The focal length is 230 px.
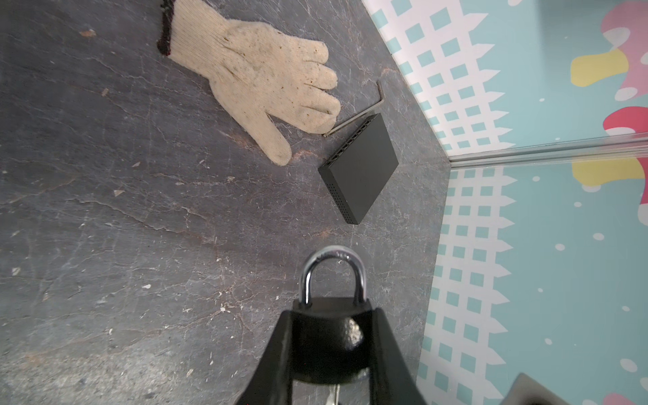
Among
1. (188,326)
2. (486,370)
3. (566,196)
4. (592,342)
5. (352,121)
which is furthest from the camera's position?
(566,196)

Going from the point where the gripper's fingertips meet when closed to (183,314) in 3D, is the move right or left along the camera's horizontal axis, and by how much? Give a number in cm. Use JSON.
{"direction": "left", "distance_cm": 13.4}

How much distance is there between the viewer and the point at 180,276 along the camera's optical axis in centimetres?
20.8

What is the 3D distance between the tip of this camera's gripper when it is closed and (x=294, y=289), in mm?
216

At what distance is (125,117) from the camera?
0.183 metres

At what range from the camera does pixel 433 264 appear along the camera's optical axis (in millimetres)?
609

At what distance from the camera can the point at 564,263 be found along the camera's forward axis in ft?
1.620

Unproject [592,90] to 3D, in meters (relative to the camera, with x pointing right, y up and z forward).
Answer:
(0.522, 0.195, 0.446)

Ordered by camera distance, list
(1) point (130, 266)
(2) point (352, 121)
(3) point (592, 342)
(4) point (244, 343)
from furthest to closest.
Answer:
1. (3) point (592, 342)
2. (2) point (352, 121)
3. (4) point (244, 343)
4. (1) point (130, 266)

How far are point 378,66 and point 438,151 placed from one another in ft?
1.047

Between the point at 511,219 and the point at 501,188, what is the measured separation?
9.0cm

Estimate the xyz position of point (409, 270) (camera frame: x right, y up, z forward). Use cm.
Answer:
(18.4, -15.9, 51.5)

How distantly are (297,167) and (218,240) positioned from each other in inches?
5.00

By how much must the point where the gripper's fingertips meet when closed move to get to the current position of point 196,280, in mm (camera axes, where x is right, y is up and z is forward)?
(-126, -25, 123)

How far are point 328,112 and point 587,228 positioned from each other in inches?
24.24

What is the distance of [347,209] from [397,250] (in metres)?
0.206

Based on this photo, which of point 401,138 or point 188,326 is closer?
point 188,326

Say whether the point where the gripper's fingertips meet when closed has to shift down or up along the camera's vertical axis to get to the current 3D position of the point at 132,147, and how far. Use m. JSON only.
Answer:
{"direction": "up", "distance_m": 0.088}

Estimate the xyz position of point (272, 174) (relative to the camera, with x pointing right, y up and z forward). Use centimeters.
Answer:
(-6.7, 2.4, 27.4)

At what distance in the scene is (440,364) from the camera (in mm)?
558

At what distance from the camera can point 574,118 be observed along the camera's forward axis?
0.507m

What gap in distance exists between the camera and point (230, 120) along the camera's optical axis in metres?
0.240

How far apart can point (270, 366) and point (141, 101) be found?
0.223 metres

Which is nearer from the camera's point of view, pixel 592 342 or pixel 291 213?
pixel 291 213

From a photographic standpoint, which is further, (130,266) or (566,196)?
(566,196)

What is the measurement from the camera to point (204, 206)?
0.729 ft

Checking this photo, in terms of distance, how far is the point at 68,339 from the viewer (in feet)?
0.528
